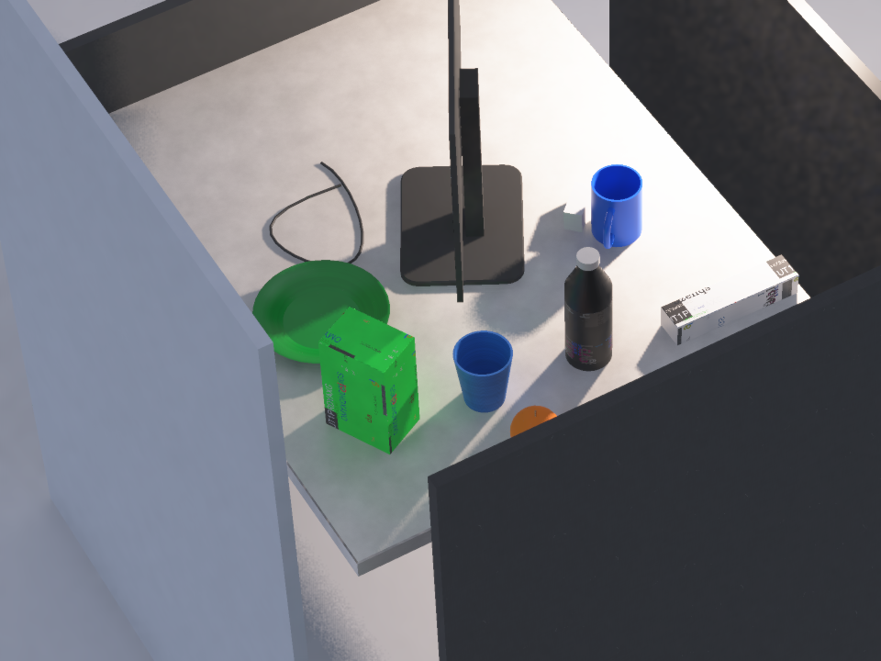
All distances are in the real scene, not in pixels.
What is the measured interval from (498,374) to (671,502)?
0.390m

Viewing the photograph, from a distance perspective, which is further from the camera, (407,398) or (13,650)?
(13,650)

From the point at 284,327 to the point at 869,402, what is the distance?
2.766ft

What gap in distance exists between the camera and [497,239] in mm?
4783

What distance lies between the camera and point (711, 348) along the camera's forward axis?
13.382 ft

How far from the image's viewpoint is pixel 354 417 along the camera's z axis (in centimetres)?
453.9

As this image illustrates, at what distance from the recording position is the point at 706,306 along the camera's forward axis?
4653 millimetres

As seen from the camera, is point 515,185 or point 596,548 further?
point 515,185

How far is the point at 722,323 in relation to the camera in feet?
15.334

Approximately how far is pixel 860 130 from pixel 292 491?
1.207m

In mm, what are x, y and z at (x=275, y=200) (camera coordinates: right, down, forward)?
(-230, -181, 4861)

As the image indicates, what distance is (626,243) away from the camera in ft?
15.672

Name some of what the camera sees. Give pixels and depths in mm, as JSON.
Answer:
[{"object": "box", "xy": [369, 380], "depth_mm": 4459}]

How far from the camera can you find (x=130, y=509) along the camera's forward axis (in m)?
5.021

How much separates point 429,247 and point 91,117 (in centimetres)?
65.8

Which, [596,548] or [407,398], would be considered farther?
[407,398]

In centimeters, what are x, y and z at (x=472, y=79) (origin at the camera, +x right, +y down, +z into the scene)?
(4.2, -33.2, 460.7)

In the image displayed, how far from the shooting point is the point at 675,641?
4456mm
